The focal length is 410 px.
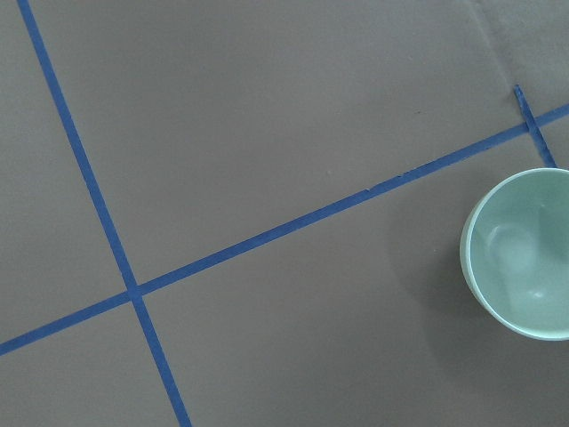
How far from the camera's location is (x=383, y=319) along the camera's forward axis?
1.228 feet

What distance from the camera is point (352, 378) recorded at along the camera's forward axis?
0.370 m

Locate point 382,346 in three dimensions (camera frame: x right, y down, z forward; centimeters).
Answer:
(8.8, 11.8, 37.2)

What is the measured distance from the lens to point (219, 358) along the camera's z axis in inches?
14.62

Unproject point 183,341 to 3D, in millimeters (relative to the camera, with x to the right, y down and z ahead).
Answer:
(-91, 113, 372)

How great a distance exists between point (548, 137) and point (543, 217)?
7.9 centimetres

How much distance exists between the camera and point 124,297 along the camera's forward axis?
375 mm

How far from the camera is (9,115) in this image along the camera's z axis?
387 millimetres

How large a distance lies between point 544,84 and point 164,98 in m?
0.360

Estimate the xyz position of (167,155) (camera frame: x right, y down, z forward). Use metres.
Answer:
(-0.109, -0.056, 0.385)

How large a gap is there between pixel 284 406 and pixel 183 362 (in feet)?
0.323

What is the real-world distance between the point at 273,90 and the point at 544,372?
35.7cm

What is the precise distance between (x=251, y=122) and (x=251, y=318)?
18.0 cm

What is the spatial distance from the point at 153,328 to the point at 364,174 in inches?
9.36

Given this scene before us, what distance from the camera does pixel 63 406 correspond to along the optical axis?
0.367 meters

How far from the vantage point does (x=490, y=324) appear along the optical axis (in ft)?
1.227

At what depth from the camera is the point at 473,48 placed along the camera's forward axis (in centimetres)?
39.3

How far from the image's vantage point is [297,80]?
1.280 feet
